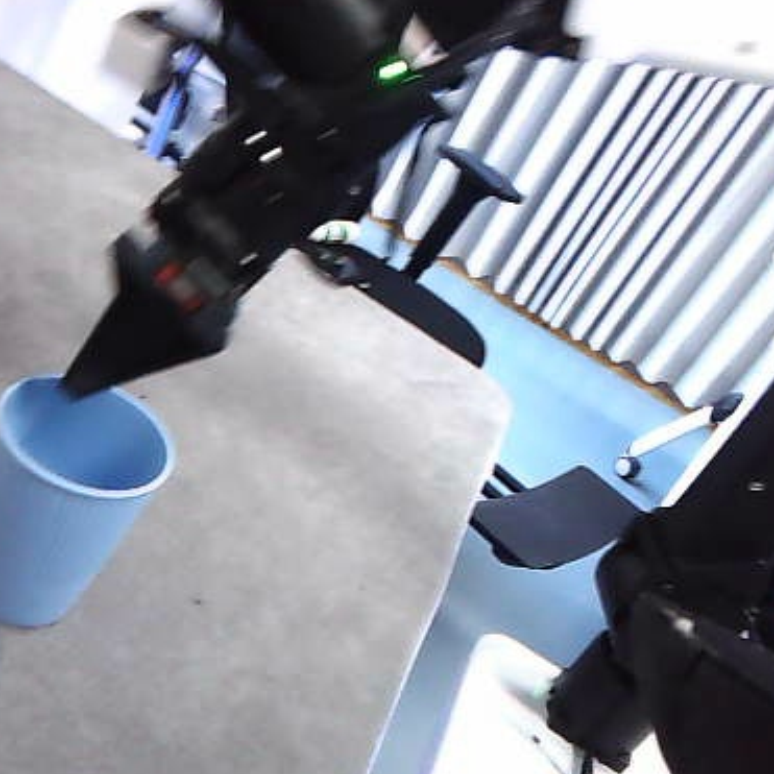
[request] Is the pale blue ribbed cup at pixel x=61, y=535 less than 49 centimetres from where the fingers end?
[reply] yes
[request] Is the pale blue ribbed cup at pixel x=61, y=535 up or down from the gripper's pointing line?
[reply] down
